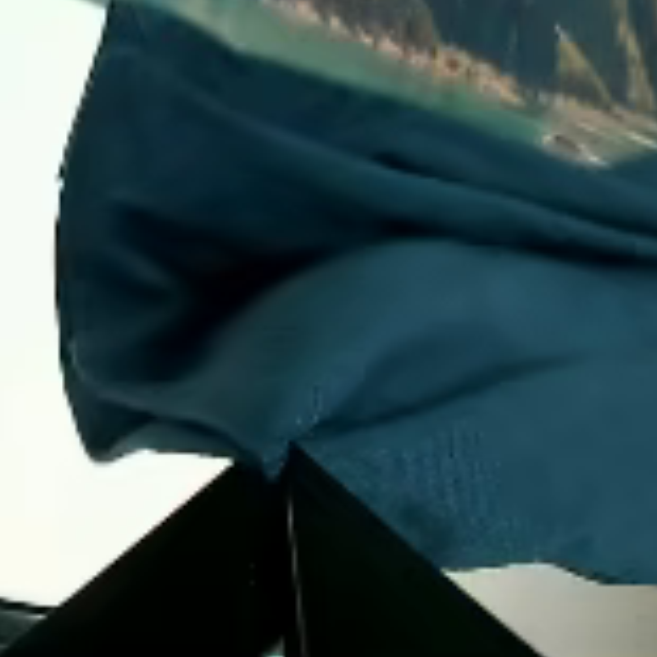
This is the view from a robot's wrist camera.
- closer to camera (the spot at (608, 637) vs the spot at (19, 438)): The spot at (19, 438).
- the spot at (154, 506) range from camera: 44 centimeters.
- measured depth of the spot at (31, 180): 41 centimeters.
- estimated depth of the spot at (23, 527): 42 centimeters.
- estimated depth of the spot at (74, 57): 42 centimeters.
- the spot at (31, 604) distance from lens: 42 centimeters.
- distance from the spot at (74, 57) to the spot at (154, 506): 19 centimeters.
